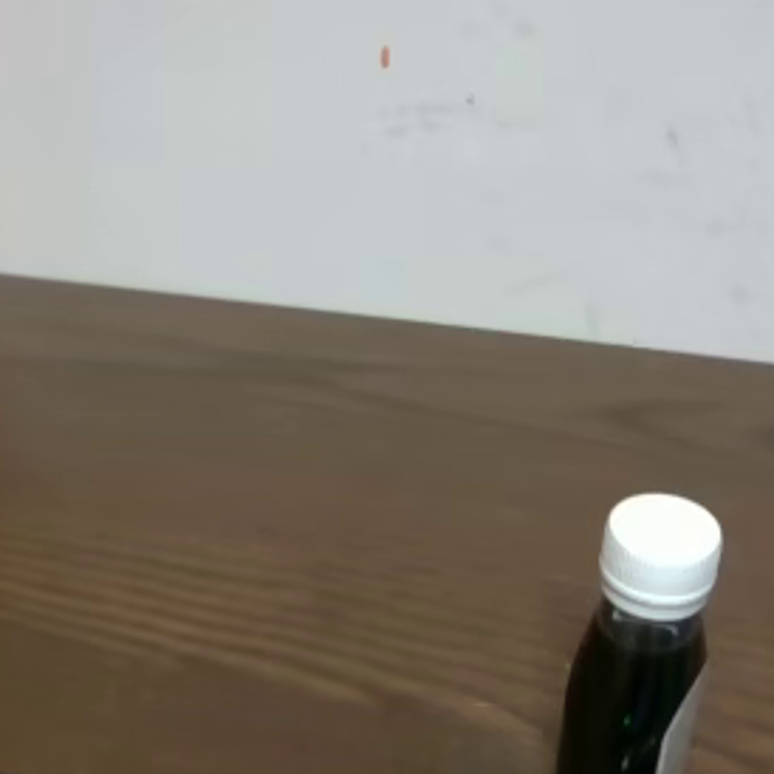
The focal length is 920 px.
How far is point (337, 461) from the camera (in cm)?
47.6
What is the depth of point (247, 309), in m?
0.650
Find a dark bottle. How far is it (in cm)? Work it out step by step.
Position in the image: (636, 668)
Edge pixels: (575, 665), (699, 694)
Apparent span = √((699 − 575)² + (694 − 665)²) = 127 px
Real span ≈ 3.4 cm
Depth = focal length × real span ÷ apparent span = 920 × 3.4 ÷ 127 = 24.6 cm
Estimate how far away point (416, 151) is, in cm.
57.7
